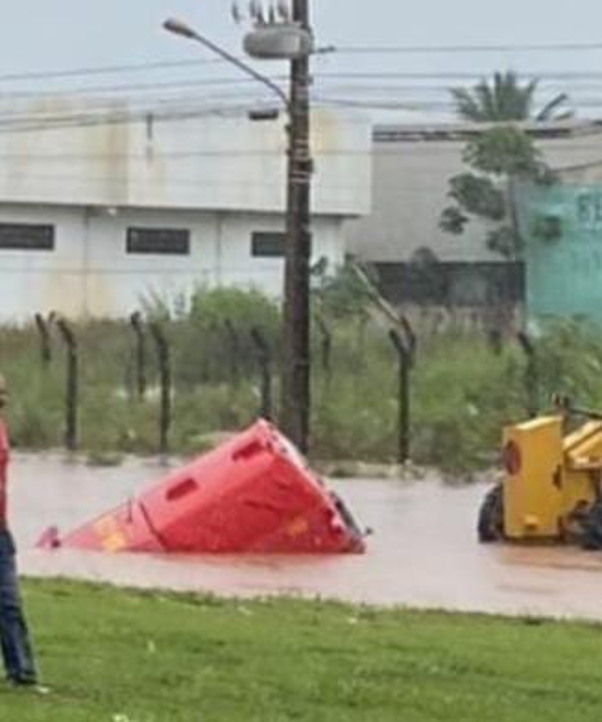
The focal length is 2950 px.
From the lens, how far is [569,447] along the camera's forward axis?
1204 inches

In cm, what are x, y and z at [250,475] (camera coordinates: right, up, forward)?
(-51, -114, 2938)

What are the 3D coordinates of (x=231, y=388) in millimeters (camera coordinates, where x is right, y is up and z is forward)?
(-1307, -522, 55638)

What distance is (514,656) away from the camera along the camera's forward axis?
57.7 feet

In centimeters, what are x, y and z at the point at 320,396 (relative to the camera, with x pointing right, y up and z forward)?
(34, -61, 5153)

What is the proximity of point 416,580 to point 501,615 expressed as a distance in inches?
186

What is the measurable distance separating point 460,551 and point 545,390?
1707 cm

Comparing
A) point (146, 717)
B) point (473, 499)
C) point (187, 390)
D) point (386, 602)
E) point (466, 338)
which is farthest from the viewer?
point (466, 338)

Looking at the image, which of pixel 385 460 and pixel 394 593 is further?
pixel 385 460

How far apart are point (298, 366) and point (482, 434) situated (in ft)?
13.5

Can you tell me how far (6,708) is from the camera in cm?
1421

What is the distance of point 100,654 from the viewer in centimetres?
1703

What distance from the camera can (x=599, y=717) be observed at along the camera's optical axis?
1472 centimetres

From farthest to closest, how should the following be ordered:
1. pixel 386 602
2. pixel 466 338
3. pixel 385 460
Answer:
pixel 466 338
pixel 385 460
pixel 386 602

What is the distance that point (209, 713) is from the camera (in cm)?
1432

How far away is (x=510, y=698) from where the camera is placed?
609 inches

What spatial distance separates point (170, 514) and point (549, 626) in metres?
9.23

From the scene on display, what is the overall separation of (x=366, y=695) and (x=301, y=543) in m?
14.4

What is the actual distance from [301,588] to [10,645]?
36.4 feet

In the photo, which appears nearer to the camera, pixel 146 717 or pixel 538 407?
pixel 146 717

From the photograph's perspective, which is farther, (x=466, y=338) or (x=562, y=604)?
(x=466, y=338)

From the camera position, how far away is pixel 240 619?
2013 centimetres

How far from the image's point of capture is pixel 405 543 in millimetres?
31866
